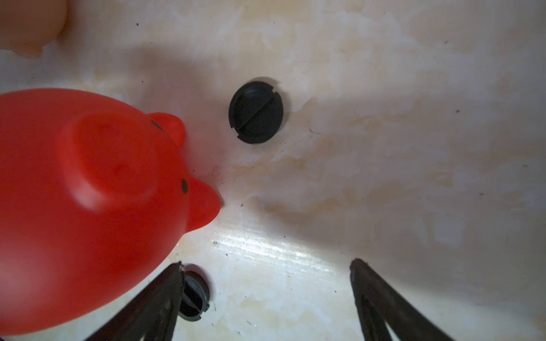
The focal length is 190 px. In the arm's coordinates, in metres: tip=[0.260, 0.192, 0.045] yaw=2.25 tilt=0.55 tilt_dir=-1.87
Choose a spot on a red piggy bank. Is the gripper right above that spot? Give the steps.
Red piggy bank: pixel (103, 197)
Going straight down, the gripper lands at: (285, 242)
Error right in the picture: about -0.050 m
Error up in the picture: about 0.039 m
Picture right, in the arm's axes = (cos(yaw), sin(yaw)) = (cos(2.25), sin(2.25)) = (-0.628, 0.778)
Picture up, in the arm's axes = (-sin(yaw), cos(yaw)) = (-0.778, -0.628)
Move = error right * picture right + error up * picture up = -0.050 * (-0.628, 0.778) + 0.039 * (-0.778, -0.628) = (0.001, -0.063) m
Goal = tip + move = (0.260, 0.192) + (0.001, -0.063) = (0.261, 0.129) m
Length of the move = sqrt(0.001^2 + (-0.063)^2) = 0.063 m
Lined up (within 0.02 m)? 0.063 >= 0.02, so no
